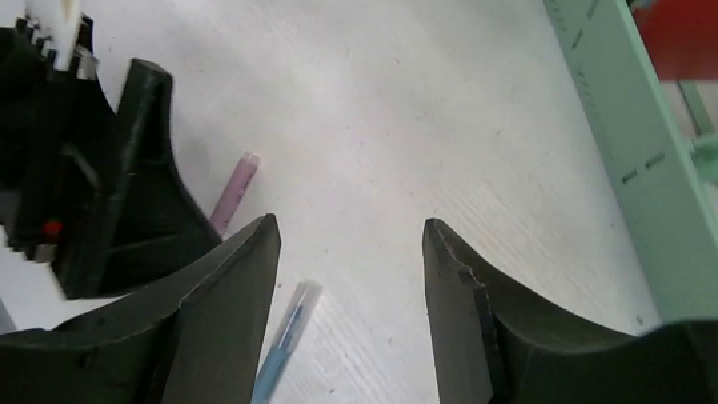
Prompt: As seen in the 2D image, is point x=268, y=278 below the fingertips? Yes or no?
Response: Yes.

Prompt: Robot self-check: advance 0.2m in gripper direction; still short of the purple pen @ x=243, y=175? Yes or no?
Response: No

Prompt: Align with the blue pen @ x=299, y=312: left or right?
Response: Left!

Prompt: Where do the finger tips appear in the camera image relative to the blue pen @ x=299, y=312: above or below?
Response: The finger tips appear above the blue pen @ x=299, y=312 in the camera image.

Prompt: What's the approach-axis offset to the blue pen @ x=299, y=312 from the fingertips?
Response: It's 1.9in.

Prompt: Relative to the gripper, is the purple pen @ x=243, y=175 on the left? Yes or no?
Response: Yes

